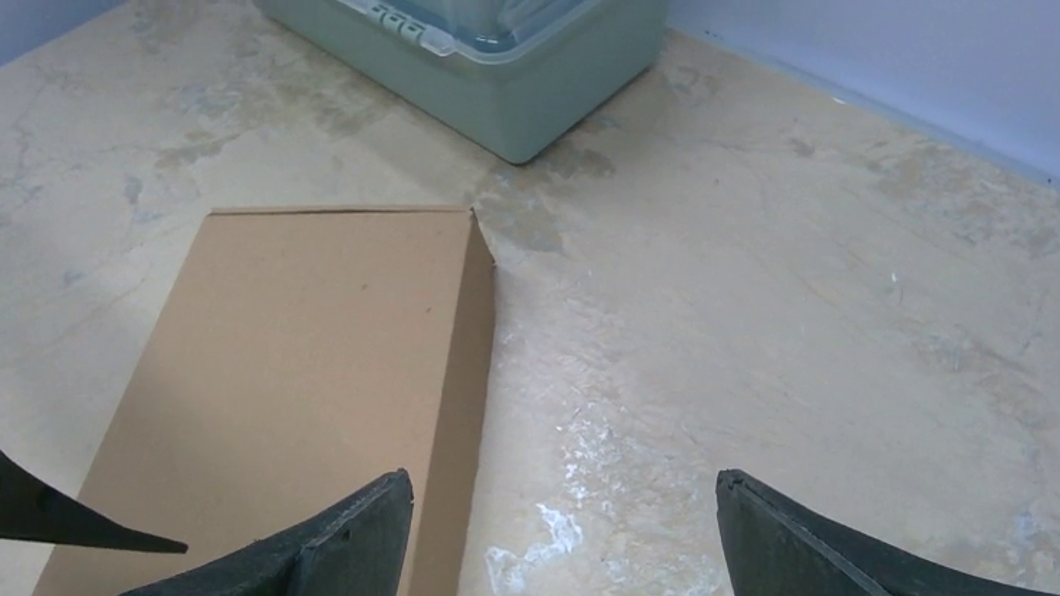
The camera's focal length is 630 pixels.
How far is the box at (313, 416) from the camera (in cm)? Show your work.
Physical size ≈ 19.9 cm
Endpoints: (125, 391), (478, 438)
Apparent size = √((478 - 125)² + (438 - 391)²) = 356 px
Depth = focal length × physical size / apparent size = 630 × 19.9 / 356 = 35.2 cm
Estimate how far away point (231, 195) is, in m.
0.514
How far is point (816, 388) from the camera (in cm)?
38.6
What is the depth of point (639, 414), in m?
0.386
